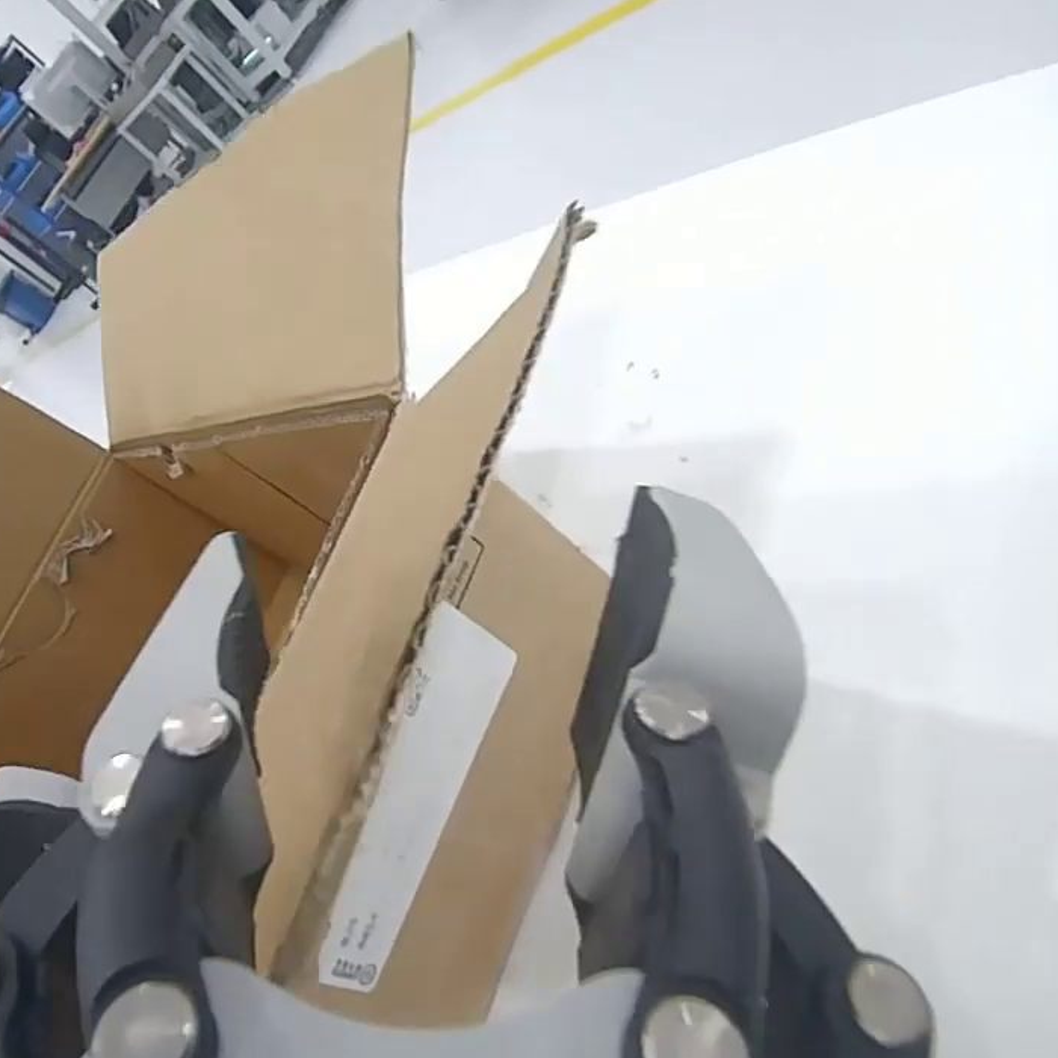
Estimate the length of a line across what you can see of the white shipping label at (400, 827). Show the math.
Real span ≈ 12.7 cm
Endpoints: (339, 987), (479, 627)
Span in the image = √((479 - 339)² + (987 - 627)²) = 386 px
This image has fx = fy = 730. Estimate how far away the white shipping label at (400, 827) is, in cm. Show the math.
Distance = focal length × real span / span in the image = 730 × 12.7 / 386 = 24.0 cm
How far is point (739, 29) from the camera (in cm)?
156.8
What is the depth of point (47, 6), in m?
4.893
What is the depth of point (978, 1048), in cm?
18.6
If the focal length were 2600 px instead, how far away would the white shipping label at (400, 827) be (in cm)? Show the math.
Distance = focal length × real span / span in the image = 2600 × 12.7 / 386 = 85.5 cm
